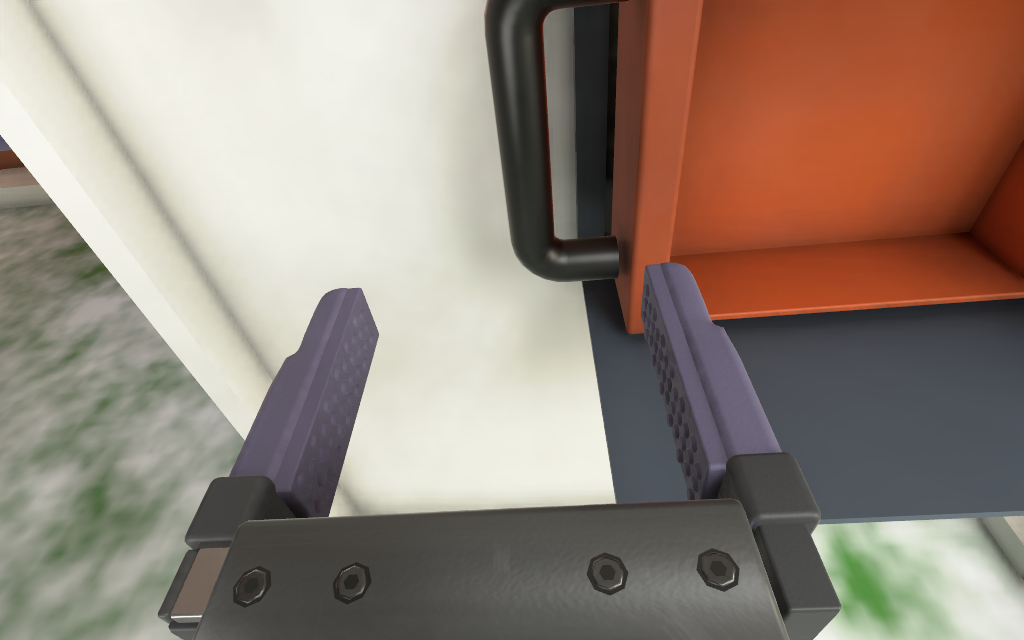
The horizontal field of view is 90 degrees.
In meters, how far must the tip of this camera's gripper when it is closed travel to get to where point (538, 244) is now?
0.05

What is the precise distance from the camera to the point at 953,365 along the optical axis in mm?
177

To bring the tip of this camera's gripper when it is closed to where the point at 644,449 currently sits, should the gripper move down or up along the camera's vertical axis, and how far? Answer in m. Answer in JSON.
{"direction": "down", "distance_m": 0.047}

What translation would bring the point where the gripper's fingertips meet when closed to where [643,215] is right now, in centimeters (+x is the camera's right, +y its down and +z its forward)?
(4.3, -2.8, 2.9)

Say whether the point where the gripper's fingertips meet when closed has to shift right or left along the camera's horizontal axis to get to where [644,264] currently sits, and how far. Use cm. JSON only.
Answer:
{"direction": "right", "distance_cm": 4.7}

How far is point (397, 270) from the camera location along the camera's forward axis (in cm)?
26.0

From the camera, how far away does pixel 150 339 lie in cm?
64.1

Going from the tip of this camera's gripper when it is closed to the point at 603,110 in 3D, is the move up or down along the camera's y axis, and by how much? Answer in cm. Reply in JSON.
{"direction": "up", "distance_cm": 7.6}

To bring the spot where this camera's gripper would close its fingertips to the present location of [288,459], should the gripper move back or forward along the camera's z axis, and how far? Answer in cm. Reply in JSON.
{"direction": "back", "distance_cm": 3.9}

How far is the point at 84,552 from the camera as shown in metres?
0.44

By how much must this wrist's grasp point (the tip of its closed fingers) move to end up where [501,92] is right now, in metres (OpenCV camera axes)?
(-0.001, -0.059, 0.013)

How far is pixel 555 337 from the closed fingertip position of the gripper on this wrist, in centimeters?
16.4

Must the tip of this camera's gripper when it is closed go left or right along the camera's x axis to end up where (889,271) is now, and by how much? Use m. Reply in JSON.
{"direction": "right", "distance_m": 0.150}

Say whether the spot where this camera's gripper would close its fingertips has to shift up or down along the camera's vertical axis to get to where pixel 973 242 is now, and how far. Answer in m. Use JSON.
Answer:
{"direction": "up", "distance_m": 0.027}

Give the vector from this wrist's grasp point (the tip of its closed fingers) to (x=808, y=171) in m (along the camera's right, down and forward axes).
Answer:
(0.115, -0.052, 0.064)

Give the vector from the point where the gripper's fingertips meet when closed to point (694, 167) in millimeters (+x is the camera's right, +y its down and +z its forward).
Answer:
(71, -53, 63)

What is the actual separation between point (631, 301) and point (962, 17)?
0.13 meters

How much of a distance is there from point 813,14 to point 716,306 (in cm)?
9.8

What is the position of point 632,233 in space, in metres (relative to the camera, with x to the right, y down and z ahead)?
(0.039, -0.028, 0.167)

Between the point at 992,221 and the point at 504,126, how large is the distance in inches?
7.82
